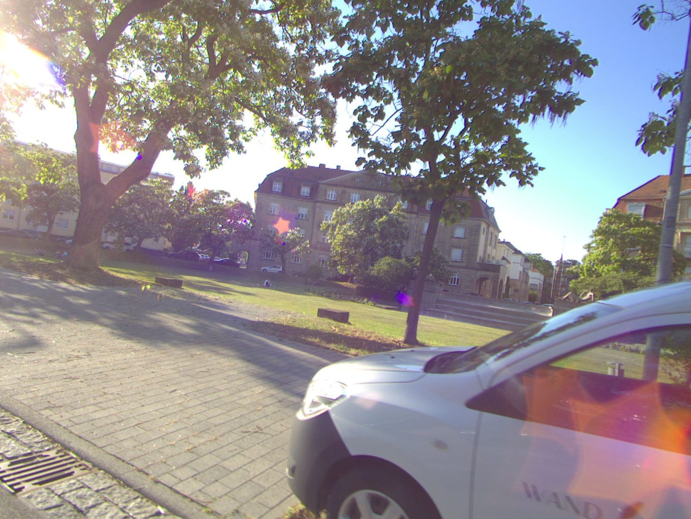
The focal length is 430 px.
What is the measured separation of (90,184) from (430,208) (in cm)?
1125

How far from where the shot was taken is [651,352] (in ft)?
5.69

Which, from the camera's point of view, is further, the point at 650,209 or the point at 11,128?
the point at 650,209

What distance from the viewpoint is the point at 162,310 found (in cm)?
933

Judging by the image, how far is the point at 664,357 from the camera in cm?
172

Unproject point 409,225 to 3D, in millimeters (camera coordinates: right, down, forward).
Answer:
(11498, -5919, 78160)

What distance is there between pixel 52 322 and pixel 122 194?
8279 mm

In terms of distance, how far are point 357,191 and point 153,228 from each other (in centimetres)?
3786

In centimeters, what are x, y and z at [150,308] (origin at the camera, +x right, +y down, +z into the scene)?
(-443, 107, 945)

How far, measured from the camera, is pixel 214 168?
18380mm

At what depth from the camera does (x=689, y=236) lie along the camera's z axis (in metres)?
59.2

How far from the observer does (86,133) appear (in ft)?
43.4

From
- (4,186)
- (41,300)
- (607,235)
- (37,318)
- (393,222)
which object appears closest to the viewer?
(37,318)

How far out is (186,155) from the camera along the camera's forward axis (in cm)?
1354

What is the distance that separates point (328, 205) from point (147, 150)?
66.3m

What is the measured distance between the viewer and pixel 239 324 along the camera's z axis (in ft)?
29.2

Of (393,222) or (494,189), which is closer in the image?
(494,189)

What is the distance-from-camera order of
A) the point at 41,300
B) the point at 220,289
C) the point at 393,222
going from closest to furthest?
1. the point at 41,300
2. the point at 220,289
3. the point at 393,222

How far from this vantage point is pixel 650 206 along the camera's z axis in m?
63.3

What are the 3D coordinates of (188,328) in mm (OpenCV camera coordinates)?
(-2937, 1228, 7797)

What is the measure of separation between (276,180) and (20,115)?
64984 mm

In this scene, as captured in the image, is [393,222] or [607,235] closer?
[607,235]

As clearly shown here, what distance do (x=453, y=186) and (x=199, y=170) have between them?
363 inches
